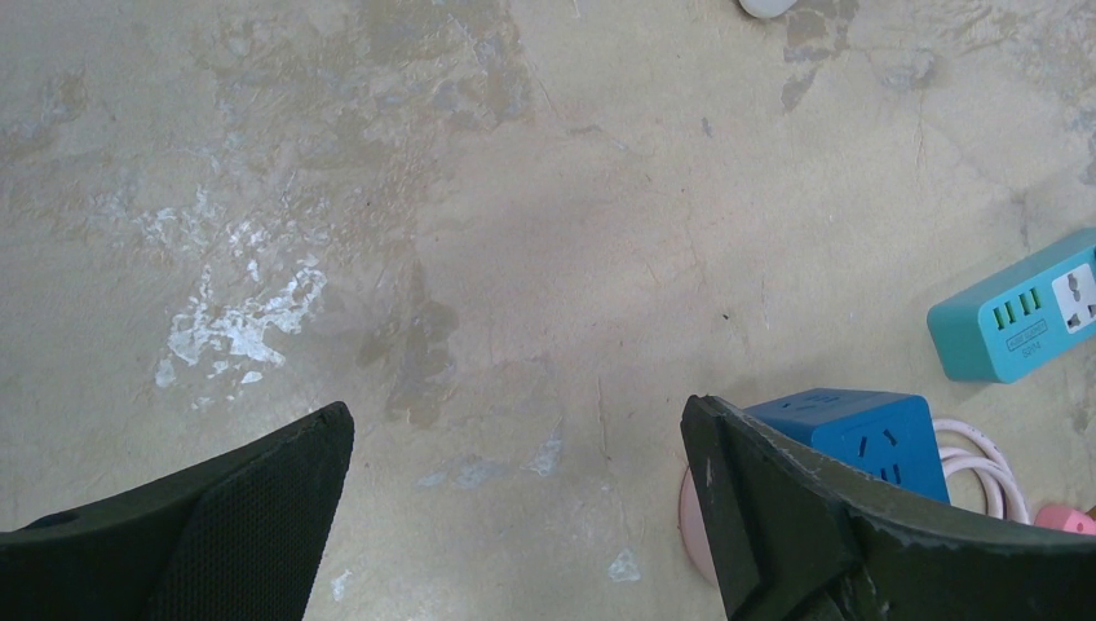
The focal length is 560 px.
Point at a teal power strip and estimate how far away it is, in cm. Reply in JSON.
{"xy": [1010, 322], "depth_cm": 31.3}
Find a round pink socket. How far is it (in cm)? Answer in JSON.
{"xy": [686, 518], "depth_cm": 28.5}
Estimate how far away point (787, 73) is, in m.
0.317
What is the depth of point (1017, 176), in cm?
36.0
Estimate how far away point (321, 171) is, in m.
0.249
